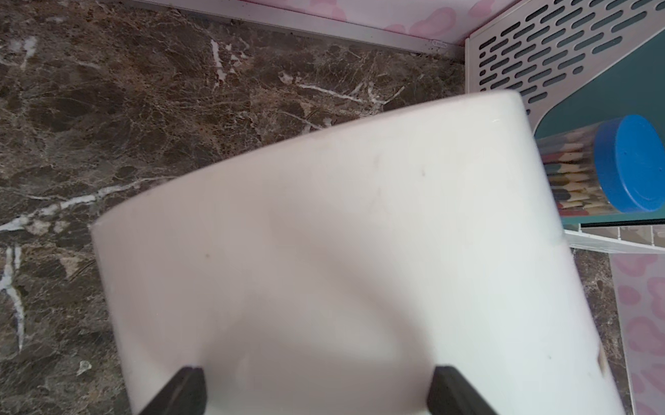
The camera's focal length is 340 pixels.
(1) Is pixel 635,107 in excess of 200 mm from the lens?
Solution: yes
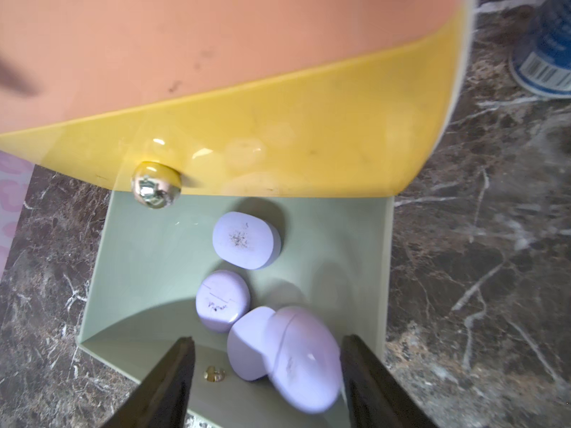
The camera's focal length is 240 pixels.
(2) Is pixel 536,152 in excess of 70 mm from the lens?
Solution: yes
